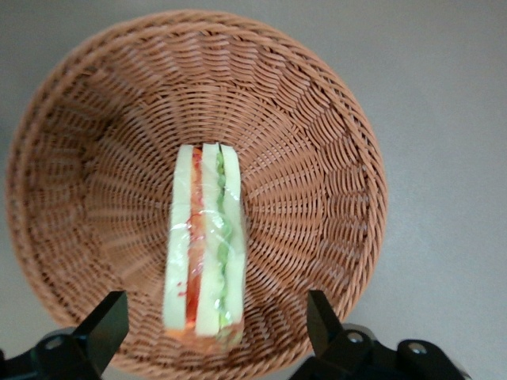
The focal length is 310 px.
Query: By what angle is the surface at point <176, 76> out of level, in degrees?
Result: 56°
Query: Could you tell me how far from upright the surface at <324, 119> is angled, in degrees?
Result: 29°
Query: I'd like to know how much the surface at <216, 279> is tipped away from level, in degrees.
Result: 43°
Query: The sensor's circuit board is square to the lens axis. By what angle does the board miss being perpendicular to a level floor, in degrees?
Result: 82°
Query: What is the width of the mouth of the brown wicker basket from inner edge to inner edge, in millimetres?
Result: 272 mm
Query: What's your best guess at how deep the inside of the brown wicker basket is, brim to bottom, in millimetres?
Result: 42 mm
